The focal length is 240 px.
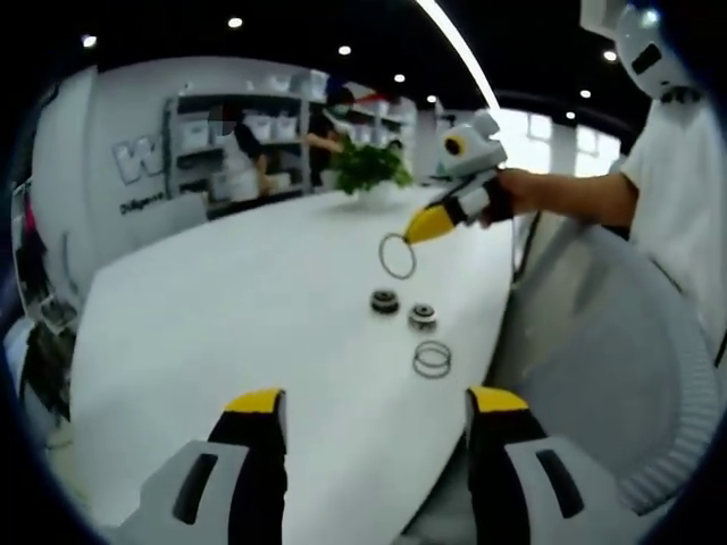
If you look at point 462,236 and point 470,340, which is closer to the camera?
point 470,340

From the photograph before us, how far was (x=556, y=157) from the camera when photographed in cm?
339.3

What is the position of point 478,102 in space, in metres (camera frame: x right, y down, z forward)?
(2.404, -3.920, 3.905)

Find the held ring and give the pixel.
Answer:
[397,256]

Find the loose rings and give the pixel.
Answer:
(432,359)

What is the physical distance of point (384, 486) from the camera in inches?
5.55

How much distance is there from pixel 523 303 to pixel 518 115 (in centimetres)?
554.0

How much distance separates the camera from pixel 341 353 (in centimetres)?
28.1

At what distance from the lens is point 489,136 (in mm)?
223

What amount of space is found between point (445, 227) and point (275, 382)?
0.242m

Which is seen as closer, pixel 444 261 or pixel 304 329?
pixel 304 329

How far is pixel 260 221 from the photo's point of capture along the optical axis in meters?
0.859

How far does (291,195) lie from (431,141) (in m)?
3.581

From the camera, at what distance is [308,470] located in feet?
0.496

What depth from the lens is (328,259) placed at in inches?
20.73

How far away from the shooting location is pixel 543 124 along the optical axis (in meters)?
3.271

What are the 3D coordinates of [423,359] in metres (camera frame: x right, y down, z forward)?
(0.063, 0.094, 0.272)

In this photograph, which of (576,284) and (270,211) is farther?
(270,211)

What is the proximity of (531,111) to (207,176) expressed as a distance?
19.096 feet
